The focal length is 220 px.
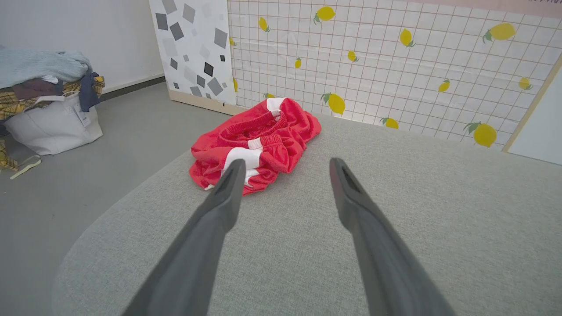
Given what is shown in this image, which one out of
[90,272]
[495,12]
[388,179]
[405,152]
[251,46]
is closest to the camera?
[90,272]

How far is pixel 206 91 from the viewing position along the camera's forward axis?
1.275 metres

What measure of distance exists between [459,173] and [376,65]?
0.646 meters

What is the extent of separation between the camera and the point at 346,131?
0.433 meters

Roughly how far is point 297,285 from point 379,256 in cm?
16.6

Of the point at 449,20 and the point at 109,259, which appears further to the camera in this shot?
the point at 449,20

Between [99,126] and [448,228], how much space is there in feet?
4.643

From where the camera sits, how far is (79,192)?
0.775m

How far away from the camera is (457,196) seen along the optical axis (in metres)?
0.276

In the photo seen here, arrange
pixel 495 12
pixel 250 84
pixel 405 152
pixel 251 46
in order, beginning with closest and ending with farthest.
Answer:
1. pixel 405 152
2. pixel 495 12
3. pixel 251 46
4. pixel 250 84

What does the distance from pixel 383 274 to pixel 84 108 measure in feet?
4.288

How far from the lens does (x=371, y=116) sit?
0.944m

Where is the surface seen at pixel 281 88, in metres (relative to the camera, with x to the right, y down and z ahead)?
(0.007, -0.301, 1.062)

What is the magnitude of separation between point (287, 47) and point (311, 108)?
11.54 inches

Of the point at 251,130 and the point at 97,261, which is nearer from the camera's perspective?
the point at 97,261

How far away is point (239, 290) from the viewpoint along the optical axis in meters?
0.193

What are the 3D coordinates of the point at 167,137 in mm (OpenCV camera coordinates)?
(-569, -63, 1086)

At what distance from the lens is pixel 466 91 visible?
75.2 cm

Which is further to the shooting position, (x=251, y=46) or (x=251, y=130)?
(x=251, y=46)

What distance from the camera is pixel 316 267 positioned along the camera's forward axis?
0.207 metres

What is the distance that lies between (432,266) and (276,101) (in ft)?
1.092

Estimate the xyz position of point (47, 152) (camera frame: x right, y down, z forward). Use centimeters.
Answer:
(-106.5, 1.5, 93.1)

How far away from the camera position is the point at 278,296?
0.620ft
